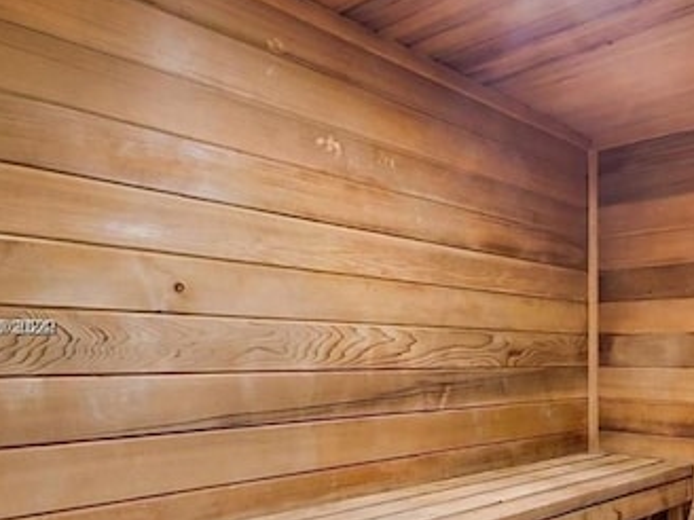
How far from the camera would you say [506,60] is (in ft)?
7.03

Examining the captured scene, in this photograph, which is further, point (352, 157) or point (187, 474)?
point (352, 157)

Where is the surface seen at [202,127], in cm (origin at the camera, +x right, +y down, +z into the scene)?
(-31, -29, 168)

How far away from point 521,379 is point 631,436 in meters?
0.59

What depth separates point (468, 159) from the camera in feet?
7.50

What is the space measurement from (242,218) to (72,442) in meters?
0.61

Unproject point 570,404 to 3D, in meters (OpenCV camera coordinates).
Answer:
(0.87, 0.56, 2.57)

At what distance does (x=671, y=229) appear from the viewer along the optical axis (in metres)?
2.53

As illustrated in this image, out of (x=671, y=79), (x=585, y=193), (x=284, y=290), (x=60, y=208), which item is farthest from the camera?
(x=585, y=193)

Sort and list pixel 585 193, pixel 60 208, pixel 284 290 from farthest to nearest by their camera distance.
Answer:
1. pixel 585 193
2. pixel 284 290
3. pixel 60 208

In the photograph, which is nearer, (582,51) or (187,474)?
(187,474)

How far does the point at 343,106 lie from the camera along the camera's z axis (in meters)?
1.95

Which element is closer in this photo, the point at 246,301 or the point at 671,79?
the point at 246,301

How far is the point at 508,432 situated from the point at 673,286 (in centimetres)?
87

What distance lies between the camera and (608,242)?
8.94 feet

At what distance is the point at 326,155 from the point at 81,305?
73 centimetres

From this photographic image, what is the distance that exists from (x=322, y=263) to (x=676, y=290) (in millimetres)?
1458

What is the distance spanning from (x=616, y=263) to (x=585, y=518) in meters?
1.17

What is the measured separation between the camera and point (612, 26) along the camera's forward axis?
1.86 m

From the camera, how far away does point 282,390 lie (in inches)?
68.4

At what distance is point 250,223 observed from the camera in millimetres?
1731

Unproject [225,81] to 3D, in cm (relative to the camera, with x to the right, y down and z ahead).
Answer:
(-27, -40, 173)

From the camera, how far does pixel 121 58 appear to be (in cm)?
158
